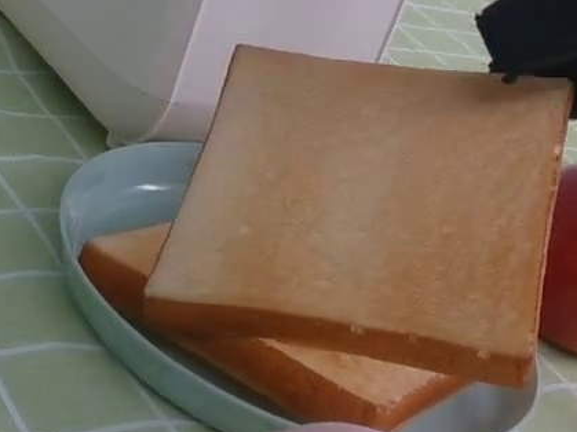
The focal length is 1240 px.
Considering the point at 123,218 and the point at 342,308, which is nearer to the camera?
the point at 342,308

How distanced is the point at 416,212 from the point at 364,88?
56 millimetres

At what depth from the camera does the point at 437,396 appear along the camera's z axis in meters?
0.419

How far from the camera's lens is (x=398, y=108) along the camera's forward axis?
41.8 centimetres

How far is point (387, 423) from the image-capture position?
388mm

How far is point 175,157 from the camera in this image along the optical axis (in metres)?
0.515

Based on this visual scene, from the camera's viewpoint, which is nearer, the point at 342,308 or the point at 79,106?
the point at 342,308

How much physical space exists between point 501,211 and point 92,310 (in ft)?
0.436

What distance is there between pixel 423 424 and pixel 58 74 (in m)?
0.238

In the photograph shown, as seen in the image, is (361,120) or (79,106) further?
(79,106)

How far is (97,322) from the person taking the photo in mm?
407

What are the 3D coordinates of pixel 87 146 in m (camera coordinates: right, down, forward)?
(-0.088, -0.031, 0.540)

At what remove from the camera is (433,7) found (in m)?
0.966

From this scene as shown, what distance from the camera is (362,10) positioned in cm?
52.9

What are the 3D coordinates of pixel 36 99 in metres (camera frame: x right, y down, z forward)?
(-0.116, -0.054, 0.565)

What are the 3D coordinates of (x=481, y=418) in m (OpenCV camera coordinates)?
(0.067, 0.072, 0.453)

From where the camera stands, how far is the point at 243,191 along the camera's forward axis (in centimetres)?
41.2

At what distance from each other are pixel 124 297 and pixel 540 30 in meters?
0.157

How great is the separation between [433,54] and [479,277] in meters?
0.516

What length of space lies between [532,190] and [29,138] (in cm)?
23.2

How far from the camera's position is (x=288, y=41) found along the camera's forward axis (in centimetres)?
51.5
